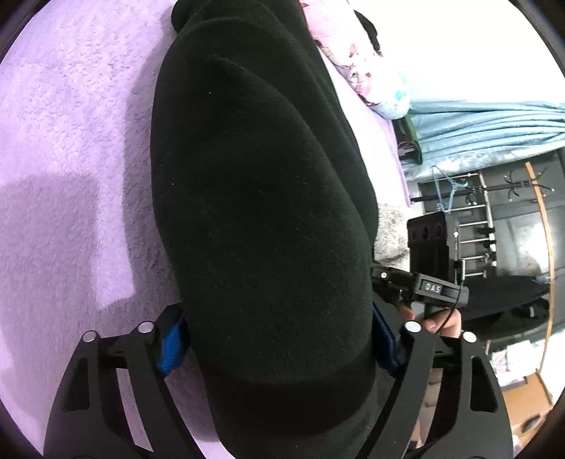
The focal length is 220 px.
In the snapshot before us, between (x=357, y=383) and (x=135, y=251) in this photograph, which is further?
(x=135, y=251)

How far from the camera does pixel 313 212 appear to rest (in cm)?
7.8

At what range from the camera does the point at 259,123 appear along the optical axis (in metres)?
0.086

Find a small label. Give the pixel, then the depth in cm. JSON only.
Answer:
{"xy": [433, 288], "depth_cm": 14.5}

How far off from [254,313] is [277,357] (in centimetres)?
1.9

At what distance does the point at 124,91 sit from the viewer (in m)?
0.105

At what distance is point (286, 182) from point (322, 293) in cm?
4.4

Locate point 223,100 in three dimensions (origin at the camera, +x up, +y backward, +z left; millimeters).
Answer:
(62, -88, 27)

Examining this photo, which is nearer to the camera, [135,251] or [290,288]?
[290,288]

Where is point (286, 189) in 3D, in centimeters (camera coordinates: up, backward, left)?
(1.5, -8.1, -0.2)

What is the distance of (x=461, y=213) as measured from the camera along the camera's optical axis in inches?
50.51

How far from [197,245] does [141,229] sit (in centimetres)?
6.8

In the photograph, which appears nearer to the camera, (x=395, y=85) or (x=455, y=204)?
(x=395, y=85)

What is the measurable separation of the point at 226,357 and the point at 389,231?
0.374m

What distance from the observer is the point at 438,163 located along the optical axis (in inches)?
47.00

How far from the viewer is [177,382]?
112mm

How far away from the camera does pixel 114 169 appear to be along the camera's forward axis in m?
0.105

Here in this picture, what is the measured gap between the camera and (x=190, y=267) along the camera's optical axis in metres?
0.081
